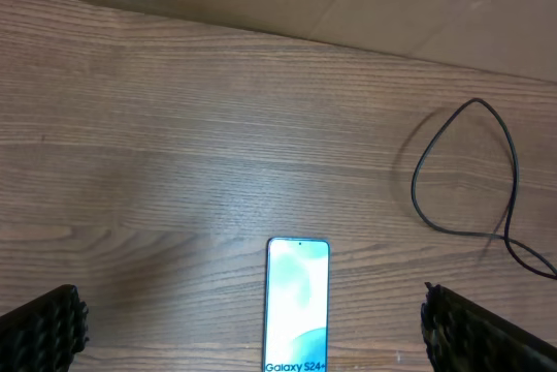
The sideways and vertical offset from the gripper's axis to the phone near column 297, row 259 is 6.2 centimetres to the right and 17.6 centimetres down.
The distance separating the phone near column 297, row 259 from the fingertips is 30.7 centimetres.
